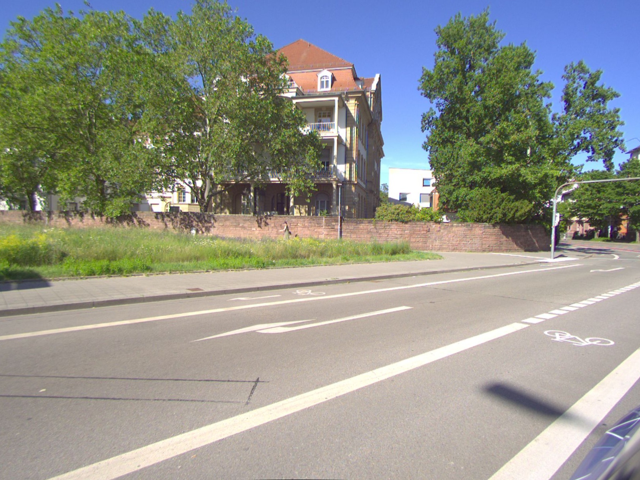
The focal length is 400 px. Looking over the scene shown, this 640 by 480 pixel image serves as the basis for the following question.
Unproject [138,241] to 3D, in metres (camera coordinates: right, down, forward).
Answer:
(-7.72, 0.05, 16.48)

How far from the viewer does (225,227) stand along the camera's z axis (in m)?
31.7

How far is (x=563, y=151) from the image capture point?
3543 cm

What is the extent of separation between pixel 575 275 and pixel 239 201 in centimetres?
3576

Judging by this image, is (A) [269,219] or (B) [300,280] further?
(A) [269,219]

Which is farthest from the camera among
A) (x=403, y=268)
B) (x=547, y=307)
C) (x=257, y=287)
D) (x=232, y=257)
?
(x=403, y=268)

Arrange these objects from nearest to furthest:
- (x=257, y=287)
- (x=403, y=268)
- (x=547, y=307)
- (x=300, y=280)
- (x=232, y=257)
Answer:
(x=547, y=307) < (x=257, y=287) < (x=300, y=280) < (x=232, y=257) < (x=403, y=268)

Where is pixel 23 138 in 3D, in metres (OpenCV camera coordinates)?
(-25.59, -8.41, 32.92)

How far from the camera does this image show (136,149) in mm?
27234

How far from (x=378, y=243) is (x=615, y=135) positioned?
20391mm

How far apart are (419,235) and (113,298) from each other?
83.9 ft

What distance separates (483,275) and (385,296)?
739cm

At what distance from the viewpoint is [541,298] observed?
10.0m

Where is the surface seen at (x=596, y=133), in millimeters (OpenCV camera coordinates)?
(20678, -7689, 30832)

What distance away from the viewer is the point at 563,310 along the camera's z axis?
333 inches

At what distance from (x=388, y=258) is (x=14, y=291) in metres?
14.8

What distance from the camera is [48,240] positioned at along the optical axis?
11.8 metres

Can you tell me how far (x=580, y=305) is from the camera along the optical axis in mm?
9042

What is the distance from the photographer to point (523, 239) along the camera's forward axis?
34882mm

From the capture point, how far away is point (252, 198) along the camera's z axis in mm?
41703

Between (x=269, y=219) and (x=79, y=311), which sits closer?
(x=79, y=311)

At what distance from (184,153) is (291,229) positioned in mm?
10822
